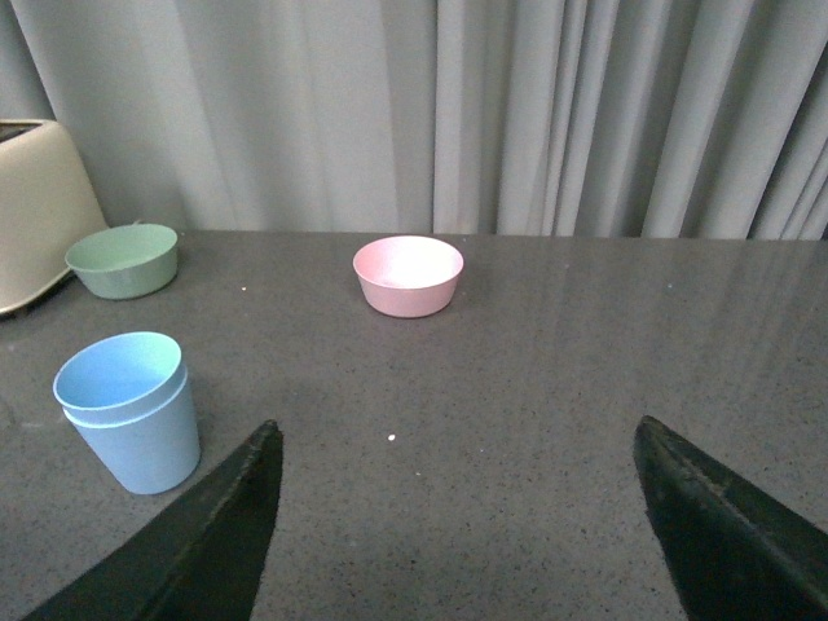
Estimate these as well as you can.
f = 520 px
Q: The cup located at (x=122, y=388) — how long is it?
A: 0.112 metres
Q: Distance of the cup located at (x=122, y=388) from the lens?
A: 0.371 metres
